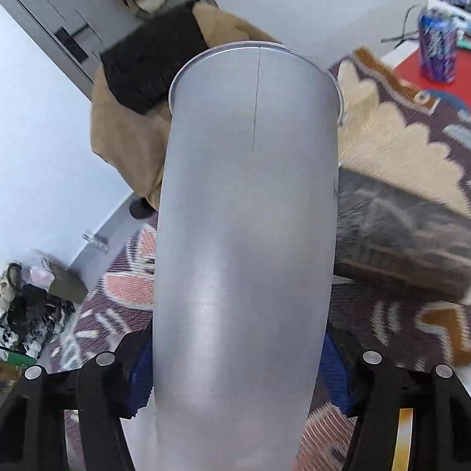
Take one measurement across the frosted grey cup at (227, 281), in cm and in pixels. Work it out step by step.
Actual size ≈ 6.4 cm
Endpoints: (155, 276), (330, 290)
Size in the image = √((330 − 155)² + (290 − 276)²) = 176 px
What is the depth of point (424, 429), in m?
0.05
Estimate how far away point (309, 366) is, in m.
0.08
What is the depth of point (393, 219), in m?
0.15
